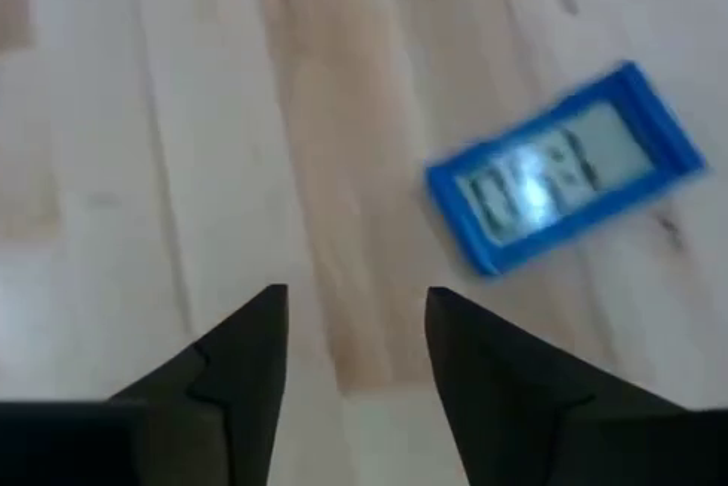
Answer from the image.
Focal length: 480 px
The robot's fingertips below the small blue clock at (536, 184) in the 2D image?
Yes
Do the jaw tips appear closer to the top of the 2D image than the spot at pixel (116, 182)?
No
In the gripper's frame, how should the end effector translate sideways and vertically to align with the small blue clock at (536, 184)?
Right 1.9 in / up 0.8 in
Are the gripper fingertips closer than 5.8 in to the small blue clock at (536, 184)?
Yes
